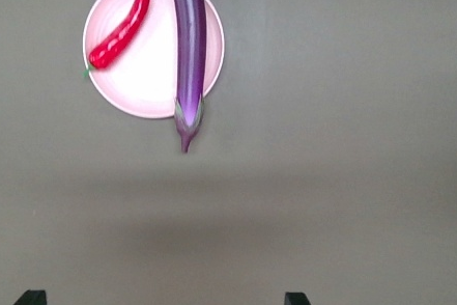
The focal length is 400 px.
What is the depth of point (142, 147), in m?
0.598
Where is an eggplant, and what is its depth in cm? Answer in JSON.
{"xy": [188, 39], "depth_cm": 52.3}
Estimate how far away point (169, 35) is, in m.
0.572
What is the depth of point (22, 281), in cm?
62.6
